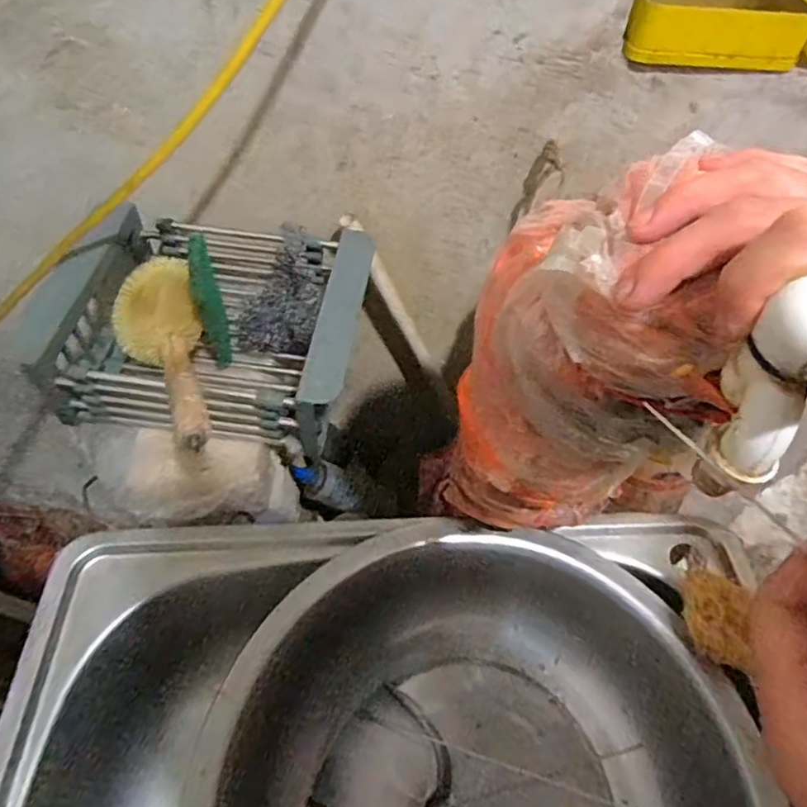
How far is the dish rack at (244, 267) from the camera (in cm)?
55.6
